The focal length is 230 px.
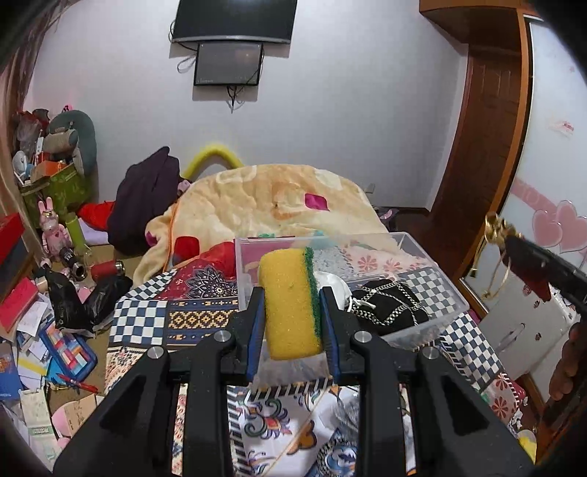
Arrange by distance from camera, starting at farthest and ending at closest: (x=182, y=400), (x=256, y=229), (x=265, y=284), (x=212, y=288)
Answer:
(x=256, y=229), (x=212, y=288), (x=182, y=400), (x=265, y=284)

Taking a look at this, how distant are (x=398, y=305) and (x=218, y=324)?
213 millimetres

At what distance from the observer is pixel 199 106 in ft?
3.805

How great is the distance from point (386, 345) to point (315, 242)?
0.742 ft

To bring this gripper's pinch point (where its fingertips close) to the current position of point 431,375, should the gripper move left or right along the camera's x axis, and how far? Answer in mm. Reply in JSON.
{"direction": "right", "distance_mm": 45}

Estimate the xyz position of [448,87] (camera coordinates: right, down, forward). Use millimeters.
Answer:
(1481, -1437, 1418)

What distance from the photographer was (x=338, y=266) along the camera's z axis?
325mm

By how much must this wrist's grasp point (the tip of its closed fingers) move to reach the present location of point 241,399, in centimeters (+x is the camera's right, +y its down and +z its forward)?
(-5.1, 12.6, 4.5)

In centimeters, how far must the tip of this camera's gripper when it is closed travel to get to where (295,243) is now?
15.7

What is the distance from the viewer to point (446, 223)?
75.39 inches

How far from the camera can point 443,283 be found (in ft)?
0.806

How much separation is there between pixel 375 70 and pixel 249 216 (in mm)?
1509

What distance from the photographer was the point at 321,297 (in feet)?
0.358

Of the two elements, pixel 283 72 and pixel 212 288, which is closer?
pixel 212 288

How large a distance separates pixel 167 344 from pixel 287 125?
1.476m

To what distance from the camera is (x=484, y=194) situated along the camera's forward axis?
1417mm

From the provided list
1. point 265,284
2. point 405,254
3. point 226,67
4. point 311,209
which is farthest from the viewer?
point 226,67

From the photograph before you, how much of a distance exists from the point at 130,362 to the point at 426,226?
7.953ft

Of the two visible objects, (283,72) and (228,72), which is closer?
(228,72)

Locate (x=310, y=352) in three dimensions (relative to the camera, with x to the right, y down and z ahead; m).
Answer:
(0.008, 0.056, 0.099)

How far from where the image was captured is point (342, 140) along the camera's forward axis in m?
1.555

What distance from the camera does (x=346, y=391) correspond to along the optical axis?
0.192m

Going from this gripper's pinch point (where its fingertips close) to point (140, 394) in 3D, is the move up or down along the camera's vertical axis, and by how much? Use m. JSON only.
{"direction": "down", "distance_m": 0.018}

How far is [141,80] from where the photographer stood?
0.910 meters

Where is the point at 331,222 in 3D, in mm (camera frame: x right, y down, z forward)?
(109, -41, 659)

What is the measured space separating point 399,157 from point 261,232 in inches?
66.21

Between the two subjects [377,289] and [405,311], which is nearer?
[405,311]
